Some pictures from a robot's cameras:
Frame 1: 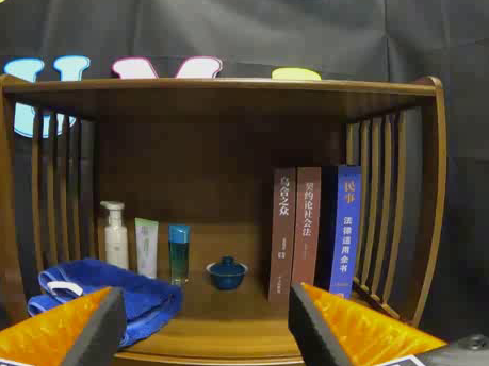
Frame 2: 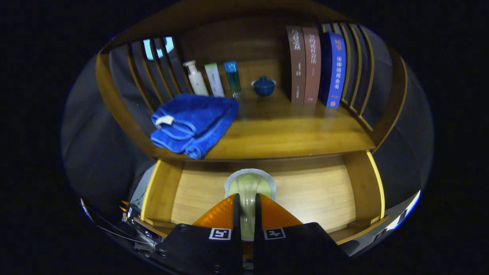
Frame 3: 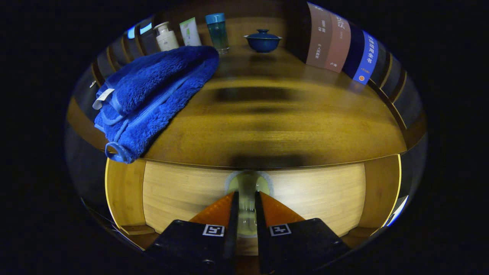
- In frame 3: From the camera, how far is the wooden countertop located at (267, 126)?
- around 10.7 centimetres
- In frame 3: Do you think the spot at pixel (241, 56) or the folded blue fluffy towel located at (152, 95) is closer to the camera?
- the folded blue fluffy towel located at (152, 95)
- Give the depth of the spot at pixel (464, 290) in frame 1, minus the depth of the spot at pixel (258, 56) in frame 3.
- 61.7 centimetres
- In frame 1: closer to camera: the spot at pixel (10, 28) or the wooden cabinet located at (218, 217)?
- the wooden cabinet located at (218, 217)
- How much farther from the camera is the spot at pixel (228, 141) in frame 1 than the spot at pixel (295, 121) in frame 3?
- 60.5 centimetres
